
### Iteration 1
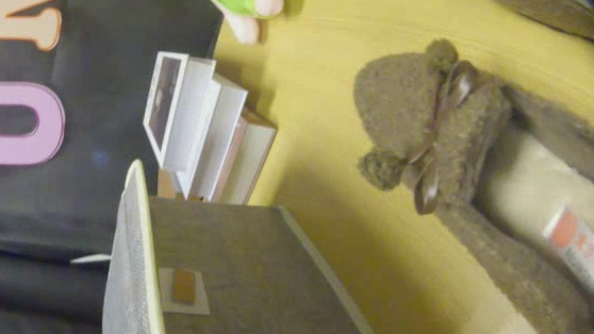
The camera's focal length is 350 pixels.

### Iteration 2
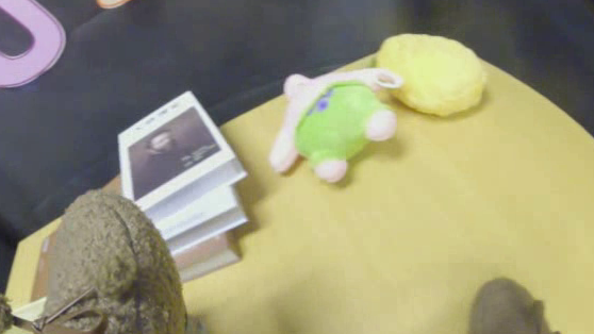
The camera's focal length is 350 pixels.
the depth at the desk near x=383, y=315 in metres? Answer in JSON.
{"result_m": 0.337}

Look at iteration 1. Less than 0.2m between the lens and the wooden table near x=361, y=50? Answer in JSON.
{"result": false}

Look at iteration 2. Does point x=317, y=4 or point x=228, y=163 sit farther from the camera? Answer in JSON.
{"result": "point x=317, y=4"}

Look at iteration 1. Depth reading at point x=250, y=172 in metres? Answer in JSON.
{"result_m": 0.450}

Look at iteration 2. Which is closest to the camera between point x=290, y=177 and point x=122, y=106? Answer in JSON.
{"result": "point x=290, y=177"}

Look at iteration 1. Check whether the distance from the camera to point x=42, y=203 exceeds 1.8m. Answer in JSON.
{"result": false}

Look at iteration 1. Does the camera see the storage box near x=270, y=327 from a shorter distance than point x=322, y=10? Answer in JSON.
{"result": true}

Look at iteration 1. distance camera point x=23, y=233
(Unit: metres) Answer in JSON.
{"result_m": 0.864}

